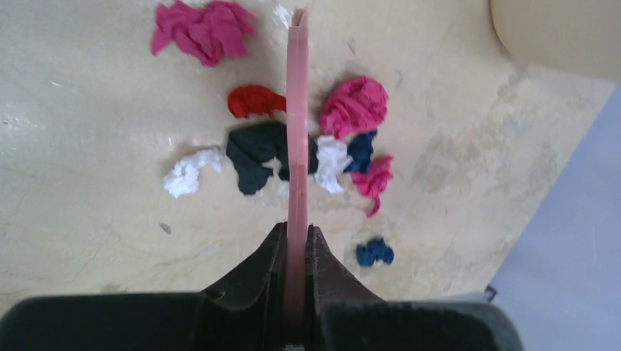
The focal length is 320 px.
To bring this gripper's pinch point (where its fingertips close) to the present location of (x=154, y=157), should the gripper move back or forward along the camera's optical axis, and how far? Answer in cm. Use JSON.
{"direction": "forward", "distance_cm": 10.6}

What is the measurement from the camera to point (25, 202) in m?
0.228

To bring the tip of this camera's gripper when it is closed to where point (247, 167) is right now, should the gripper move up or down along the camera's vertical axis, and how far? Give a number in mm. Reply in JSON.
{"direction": "up", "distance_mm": 34}

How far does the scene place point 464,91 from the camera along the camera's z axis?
0.380m

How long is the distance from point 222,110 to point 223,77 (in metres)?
0.026

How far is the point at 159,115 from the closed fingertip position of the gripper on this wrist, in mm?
163

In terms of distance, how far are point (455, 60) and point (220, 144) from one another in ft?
0.893

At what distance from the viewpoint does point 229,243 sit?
12.81 inches

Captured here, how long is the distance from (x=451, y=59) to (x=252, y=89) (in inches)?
9.09

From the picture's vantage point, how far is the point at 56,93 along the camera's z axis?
0.681 feet

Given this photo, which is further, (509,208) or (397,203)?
(509,208)

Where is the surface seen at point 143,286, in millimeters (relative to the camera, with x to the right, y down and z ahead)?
(-166, 105, 302)

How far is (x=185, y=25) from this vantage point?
0.701 ft

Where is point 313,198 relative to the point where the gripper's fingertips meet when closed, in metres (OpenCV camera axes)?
(0.005, -0.002, 0.199)

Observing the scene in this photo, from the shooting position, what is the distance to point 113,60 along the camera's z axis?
21.3 centimetres

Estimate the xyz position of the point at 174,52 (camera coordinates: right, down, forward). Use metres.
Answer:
(-0.102, -0.092, 0.227)

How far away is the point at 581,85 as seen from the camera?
0.492 meters

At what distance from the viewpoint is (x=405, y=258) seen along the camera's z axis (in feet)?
1.596

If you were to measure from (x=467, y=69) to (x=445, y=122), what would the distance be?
0.064m

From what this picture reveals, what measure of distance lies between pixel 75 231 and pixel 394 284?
16.96 inches

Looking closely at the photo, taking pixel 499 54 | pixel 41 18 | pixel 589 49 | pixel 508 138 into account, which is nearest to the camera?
pixel 41 18

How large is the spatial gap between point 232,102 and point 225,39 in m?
0.047

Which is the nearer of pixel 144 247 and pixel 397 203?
pixel 144 247

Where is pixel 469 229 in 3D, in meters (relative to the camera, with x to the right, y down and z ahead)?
(0.265, 0.089, 0.537)

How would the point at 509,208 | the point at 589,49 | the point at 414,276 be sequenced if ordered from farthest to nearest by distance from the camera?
the point at 509,208 → the point at 414,276 → the point at 589,49

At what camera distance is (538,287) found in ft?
2.099

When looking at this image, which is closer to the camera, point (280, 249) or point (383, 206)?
point (280, 249)
